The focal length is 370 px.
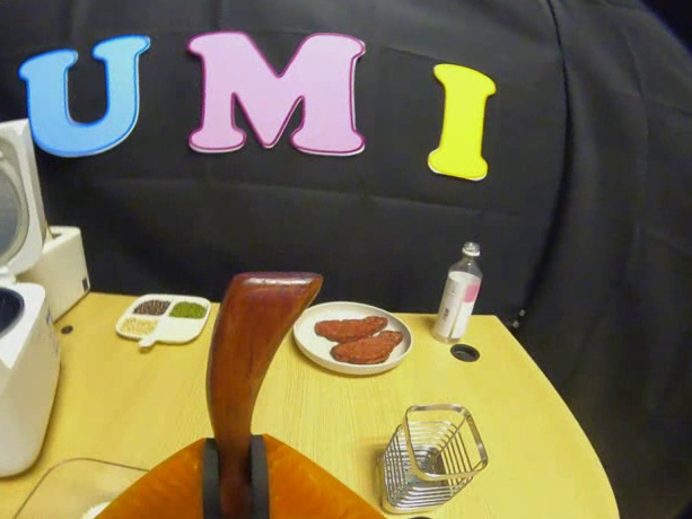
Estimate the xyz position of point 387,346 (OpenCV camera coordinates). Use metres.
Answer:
(0.073, 0.156, 0.571)

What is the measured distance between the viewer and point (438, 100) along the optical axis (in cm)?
73.4

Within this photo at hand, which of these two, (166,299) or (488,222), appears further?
(488,222)

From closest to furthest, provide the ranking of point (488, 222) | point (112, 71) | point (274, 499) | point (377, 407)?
point (274, 499) → point (377, 407) → point (112, 71) → point (488, 222)

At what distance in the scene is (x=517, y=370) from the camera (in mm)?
554

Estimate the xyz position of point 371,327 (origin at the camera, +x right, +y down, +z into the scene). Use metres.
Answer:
(0.049, 0.132, 0.624)

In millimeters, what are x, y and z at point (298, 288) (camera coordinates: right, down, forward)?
(-13, 9, 102)

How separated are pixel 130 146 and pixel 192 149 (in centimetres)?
13.8

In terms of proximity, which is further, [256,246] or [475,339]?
[256,246]

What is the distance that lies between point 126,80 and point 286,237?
1.722 feet

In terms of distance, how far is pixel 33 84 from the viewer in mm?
469

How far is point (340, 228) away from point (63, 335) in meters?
0.604

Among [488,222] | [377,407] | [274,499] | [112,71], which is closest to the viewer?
[274,499]

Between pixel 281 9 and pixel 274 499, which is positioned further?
pixel 281 9

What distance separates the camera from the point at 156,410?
14.24 inches

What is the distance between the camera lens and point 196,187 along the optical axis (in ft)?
2.281

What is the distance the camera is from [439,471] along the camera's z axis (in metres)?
0.326

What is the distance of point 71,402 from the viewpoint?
32.8 cm

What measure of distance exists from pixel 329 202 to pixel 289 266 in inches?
7.17

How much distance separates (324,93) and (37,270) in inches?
26.46

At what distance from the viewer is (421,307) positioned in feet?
2.924

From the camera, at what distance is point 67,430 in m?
0.281

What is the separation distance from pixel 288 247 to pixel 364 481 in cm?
56.7
